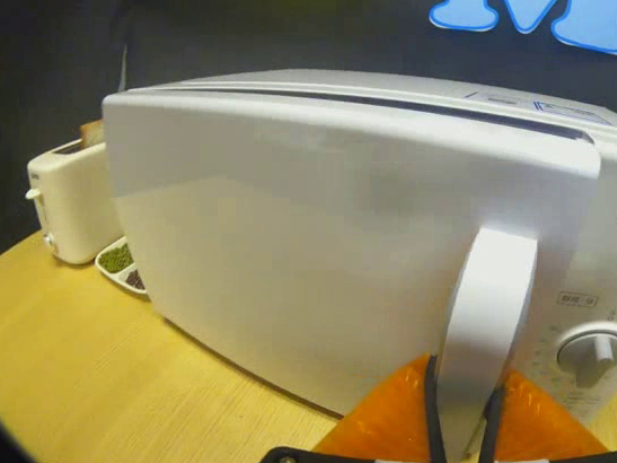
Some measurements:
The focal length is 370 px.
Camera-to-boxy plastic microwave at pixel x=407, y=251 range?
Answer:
Around 13 centimetres.
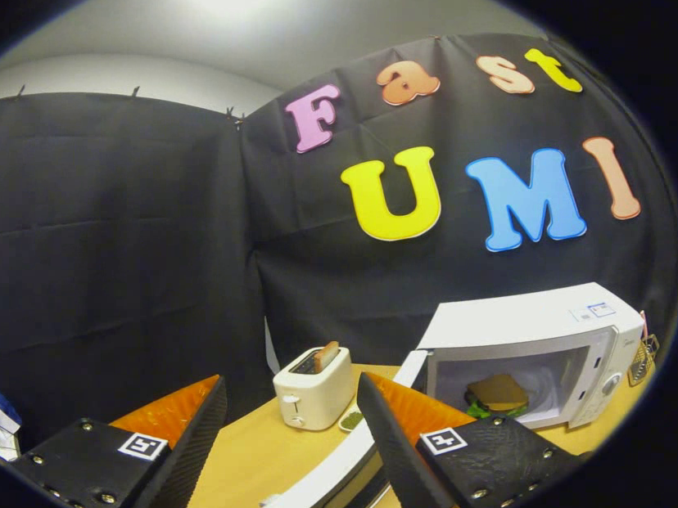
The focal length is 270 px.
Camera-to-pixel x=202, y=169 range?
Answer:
Around 93 centimetres.
